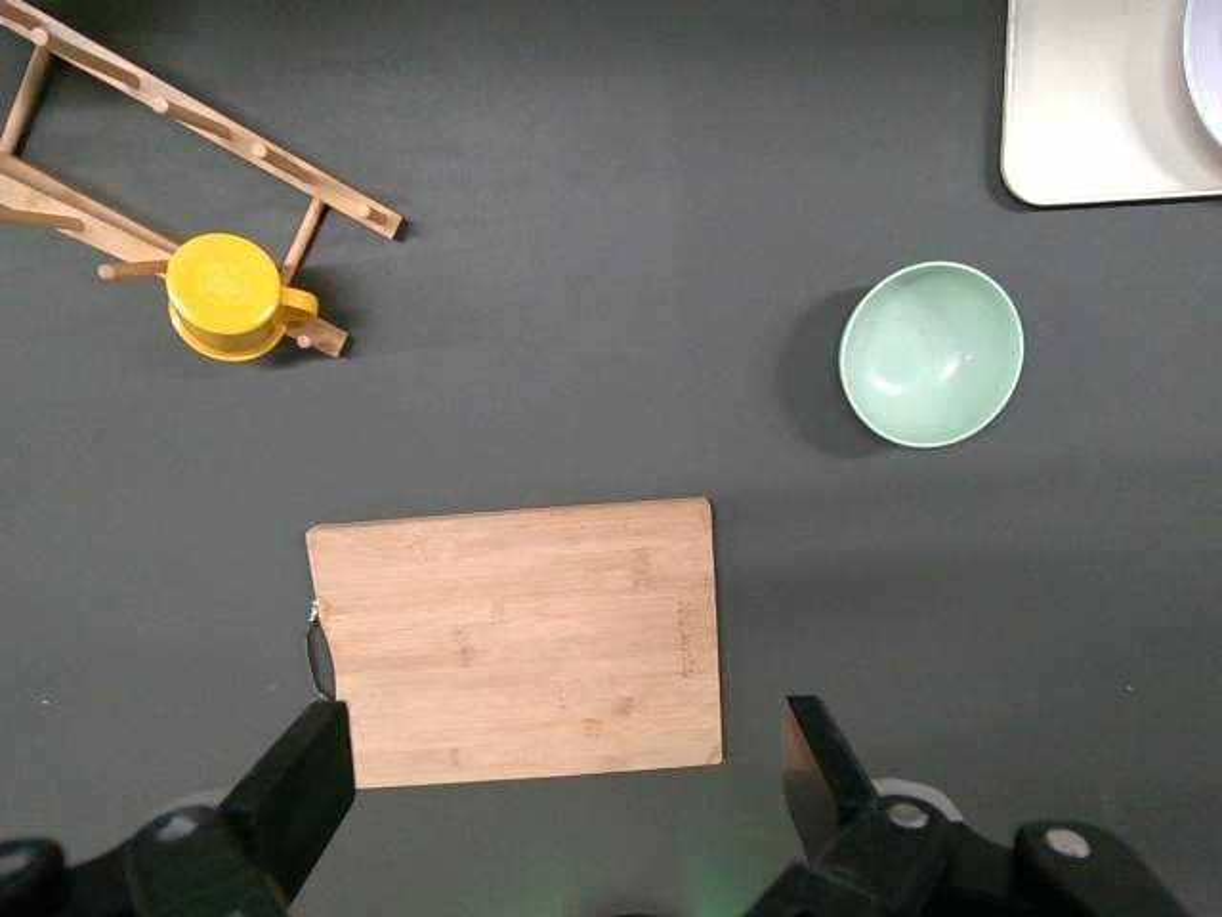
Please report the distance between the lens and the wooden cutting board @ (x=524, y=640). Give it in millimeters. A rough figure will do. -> 619 mm
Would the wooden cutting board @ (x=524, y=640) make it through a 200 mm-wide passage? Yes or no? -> no
